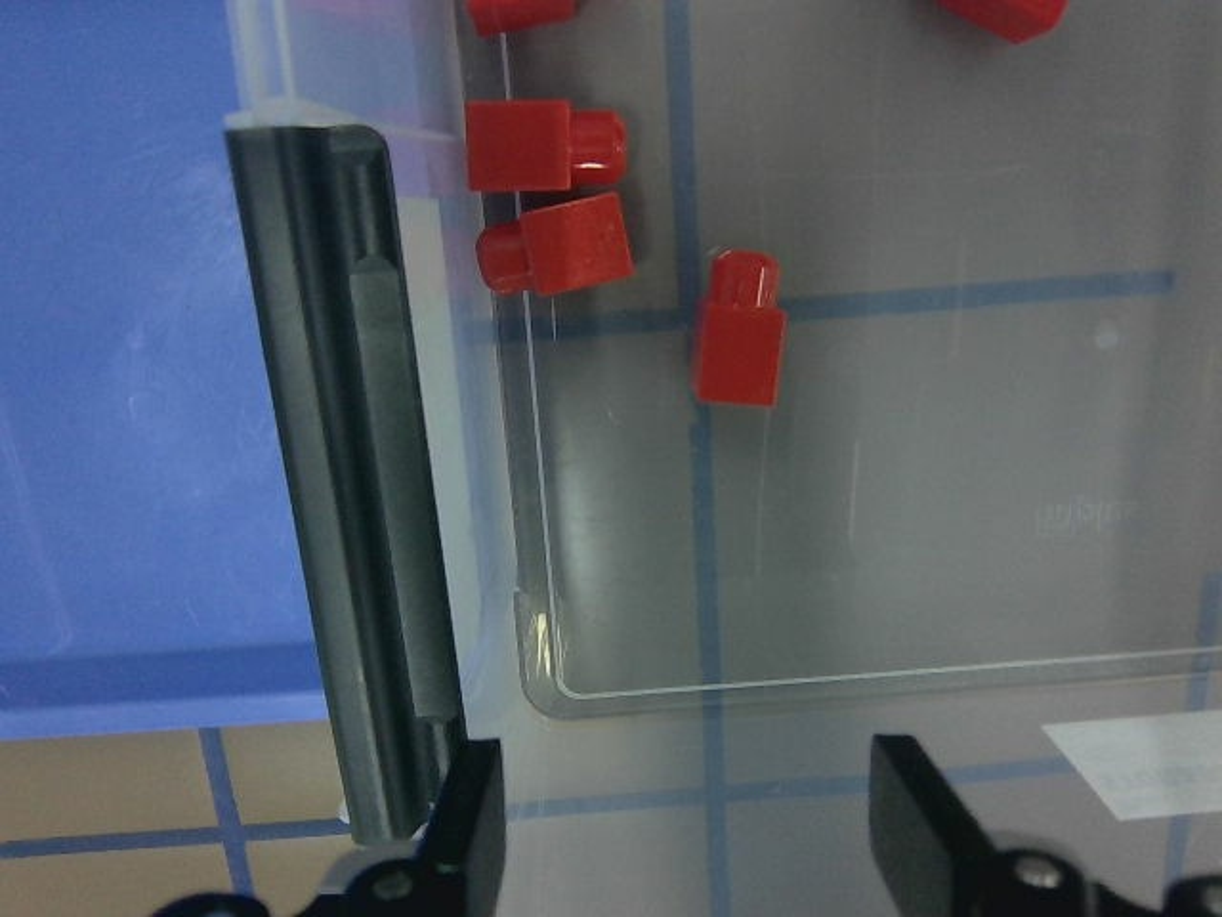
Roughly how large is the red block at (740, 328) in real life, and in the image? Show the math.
True span ≈ 5.7 cm
Edge pixels: (732, 403), (749, 253)
Span in pixels = sqrt((749 - 732)^2 + (403 - 253)^2) = 151 px
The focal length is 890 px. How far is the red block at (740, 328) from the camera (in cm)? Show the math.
Distance = focal length * true span / span in pixels = 890 * 5.7 / 151 = 33.6 cm
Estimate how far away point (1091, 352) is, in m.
0.382
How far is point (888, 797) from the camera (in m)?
0.145
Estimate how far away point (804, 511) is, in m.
0.398
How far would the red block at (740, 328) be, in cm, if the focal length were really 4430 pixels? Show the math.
Distance = focal length * true span / span in pixels = 4430 * 5.7 / 151 = 167.2 cm
